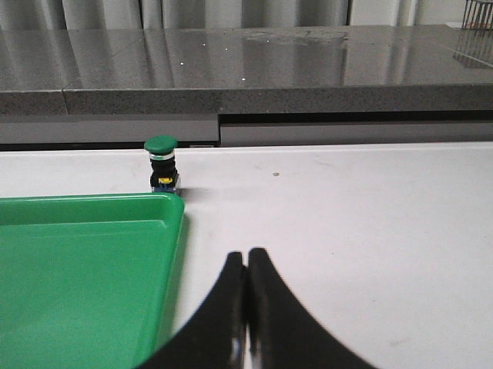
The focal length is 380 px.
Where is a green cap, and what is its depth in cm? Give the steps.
Position in the image: (159, 145)
Endpoints: (144, 145), (176, 145)
Size in the image = 176 - 144 = 32 px
True size ≈ 3.6 cm
Depth = focal length · true size / size in the image = 380 · 3.6 / 32 = 42.8 cm
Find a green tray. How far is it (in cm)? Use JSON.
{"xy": [88, 260], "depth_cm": 37.2}
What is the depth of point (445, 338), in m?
0.293
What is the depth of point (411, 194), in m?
0.474
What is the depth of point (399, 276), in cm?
35.2
